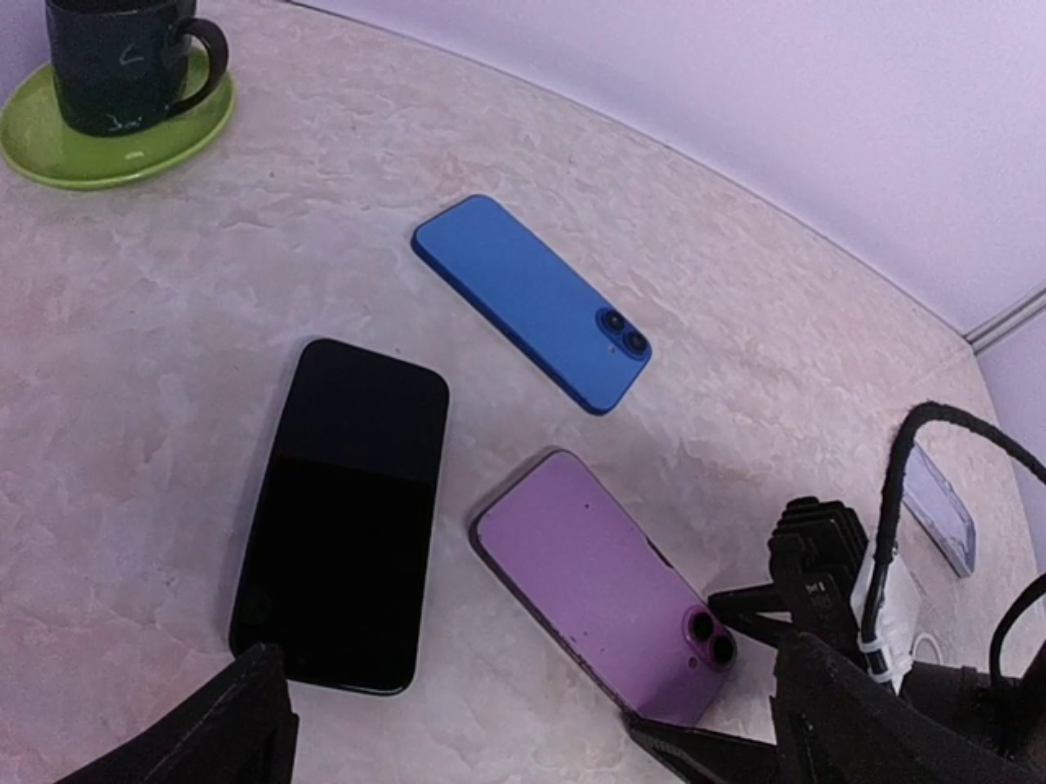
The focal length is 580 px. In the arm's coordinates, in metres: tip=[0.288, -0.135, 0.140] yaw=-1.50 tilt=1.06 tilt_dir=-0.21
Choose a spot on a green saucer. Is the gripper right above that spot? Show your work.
Green saucer: at (59, 154)
Going straight down, the gripper lands at: (381, 689)
Gap right in the image ≈ -0.222 m
Gap up in the image ≈ 0.231 m
Image right, in the arm's axes = (cos(yaw), sin(yaw)) = (cos(-1.50), sin(-1.50)) = (0.071, -0.997)
Image up, in the arm's axes = (-sin(yaw), cos(yaw)) = (0.997, 0.071)
Move = gap right × image right + gap up × image up = -0.222 × (0.071, -0.997) + 0.231 × (0.997, 0.071) = (0.215, 0.238) m
Target = tip + move = (0.288, -0.135) + (0.215, 0.238) = (0.503, 0.103) m
Length of the move = √(0.215² + 0.238²) = 0.321 m
Lined up (within 0.02 m)? 0.321 ≥ 0.02, so no
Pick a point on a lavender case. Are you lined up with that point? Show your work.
Lavender case: at (561, 543)
Going straight down, the gripper lands at: (381, 689)
Gap right in the image ≈ 0.078 m
Gap up in the image ≈ 0.069 m
Image right, in the arm's axes = (cos(yaw), sin(yaw)) = (cos(-1.50), sin(-1.50)) = (0.071, -0.997)
Image up, in the arm's axes = (-sin(yaw), cos(yaw)) = (0.997, 0.071)
Move = gap right × image right + gap up × image up = 0.078 × (0.071, -0.997) + 0.069 × (0.997, 0.071) = (0.074, -0.073) m
Target = tip + move = (0.288, -0.135) + (0.074, -0.073) = (0.362, -0.208) m
Length of the move = √(0.074² + (-0.073)²) = 0.104 m
Lined up (within 0.02 m)? 0.104 ≥ 0.02, so no
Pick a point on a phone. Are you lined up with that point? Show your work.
Phone: at (510, 276)
Going straight down, the gripper lands at: (381, 689)
Gap right in the image ≈ 0.052 m
Gap up in the image ≈ 0.216 m
Image right, in the arm's axes = (cos(yaw), sin(yaw)) = (cos(-1.50), sin(-1.50)) = (0.071, -0.997)
Image up, in the arm's axes = (-sin(yaw), cos(yaw)) = (0.997, 0.071)
Move = gap right × image right + gap up × image up = 0.052 × (0.071, -0.997) + 0.216 × (0.997, 0.071) = (0.219, -0.037) m
Target = tip + move = (0.288, -0.135) + (0.219, -0.037) = (0.507, -0.172) m
Length of the move = √(0.219² + (-0.037)²) = 0.222 m
Lined up (within 0.02 m)? 0.222 ≥ 0.02, so no
